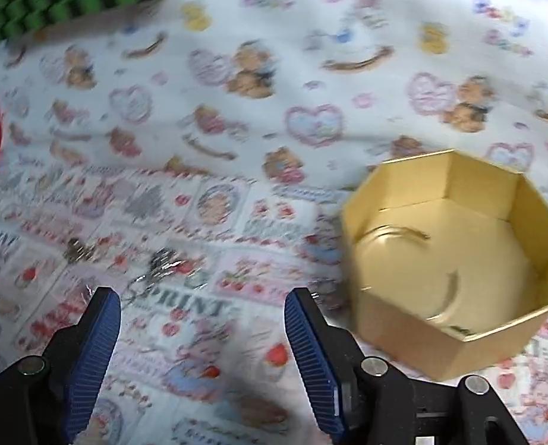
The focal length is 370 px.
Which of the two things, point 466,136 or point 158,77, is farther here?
point 158,77

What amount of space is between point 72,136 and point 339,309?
25.6 centimetres

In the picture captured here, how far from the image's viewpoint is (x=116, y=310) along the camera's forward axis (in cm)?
10.6

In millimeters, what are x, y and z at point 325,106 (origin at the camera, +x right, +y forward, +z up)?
(32, 208, 68)

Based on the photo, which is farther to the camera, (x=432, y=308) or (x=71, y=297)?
(x=71, y=297)

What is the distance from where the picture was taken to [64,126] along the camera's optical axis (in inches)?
10.52

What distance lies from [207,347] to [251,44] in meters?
0.165

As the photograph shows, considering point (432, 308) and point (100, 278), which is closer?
point (432, 308)

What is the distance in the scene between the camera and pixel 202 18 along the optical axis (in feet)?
0.592

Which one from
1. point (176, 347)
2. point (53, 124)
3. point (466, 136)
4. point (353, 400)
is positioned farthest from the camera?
point (53, 124)

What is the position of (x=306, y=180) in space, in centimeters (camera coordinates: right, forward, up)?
(2.3, 25.4, 2.9)

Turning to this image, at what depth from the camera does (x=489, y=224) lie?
0.206m

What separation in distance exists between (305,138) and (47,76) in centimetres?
20.7

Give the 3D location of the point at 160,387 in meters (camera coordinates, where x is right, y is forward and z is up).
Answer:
(-0.052, 0.158, -0.081)

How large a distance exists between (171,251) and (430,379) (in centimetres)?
16.8

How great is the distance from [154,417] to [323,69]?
200 mm

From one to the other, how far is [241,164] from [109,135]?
0.367 feet

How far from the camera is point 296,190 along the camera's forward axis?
249 millimetres

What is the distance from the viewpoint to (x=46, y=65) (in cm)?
22.2

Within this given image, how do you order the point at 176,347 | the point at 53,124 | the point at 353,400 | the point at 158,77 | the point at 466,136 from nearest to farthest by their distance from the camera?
the point at 353,400, the point at 176,347, the point at 466,136, the point at 158,77, the point at 53,124

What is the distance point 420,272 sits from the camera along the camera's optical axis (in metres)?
0.192

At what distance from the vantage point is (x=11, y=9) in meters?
0.165

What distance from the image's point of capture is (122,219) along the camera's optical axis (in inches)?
9.63
